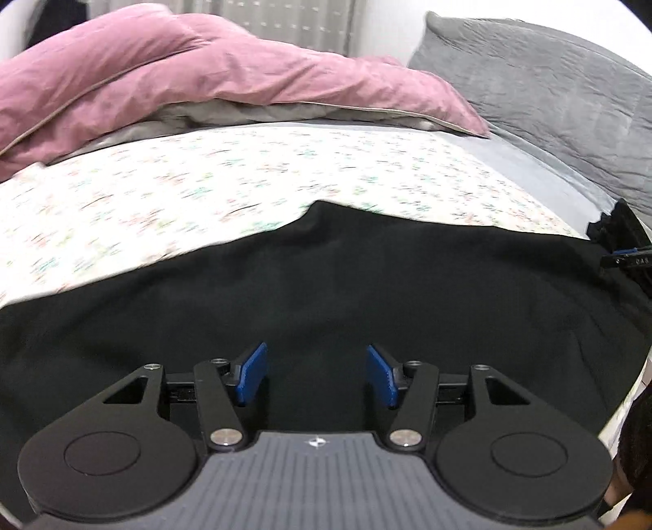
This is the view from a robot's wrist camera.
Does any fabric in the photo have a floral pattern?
Yes, a white fabric on the bed has a small floral pattern.
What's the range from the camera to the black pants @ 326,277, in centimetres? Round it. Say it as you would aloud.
Twenty-three centimetres.
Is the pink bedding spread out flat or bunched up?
The pink bedding is bunched up.
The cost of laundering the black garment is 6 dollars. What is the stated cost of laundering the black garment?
The stated cost is 6 dollars.
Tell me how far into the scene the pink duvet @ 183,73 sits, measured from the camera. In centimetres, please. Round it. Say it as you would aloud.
Forty-eight centimetres.
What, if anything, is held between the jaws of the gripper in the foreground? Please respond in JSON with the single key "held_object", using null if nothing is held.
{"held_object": null}
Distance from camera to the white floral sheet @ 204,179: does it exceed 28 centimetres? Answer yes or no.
Yes.
